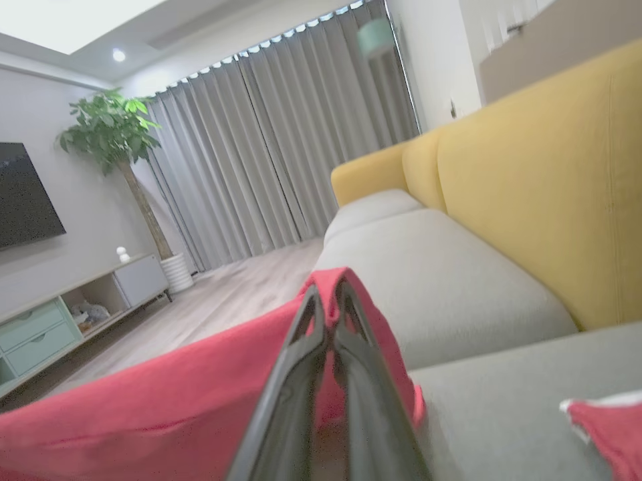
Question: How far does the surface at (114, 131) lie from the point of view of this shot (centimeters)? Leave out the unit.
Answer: 293

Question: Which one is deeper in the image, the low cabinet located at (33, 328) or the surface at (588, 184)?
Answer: low cabinet located at (33, 328)

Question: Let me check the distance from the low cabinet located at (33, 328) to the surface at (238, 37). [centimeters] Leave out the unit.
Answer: 310

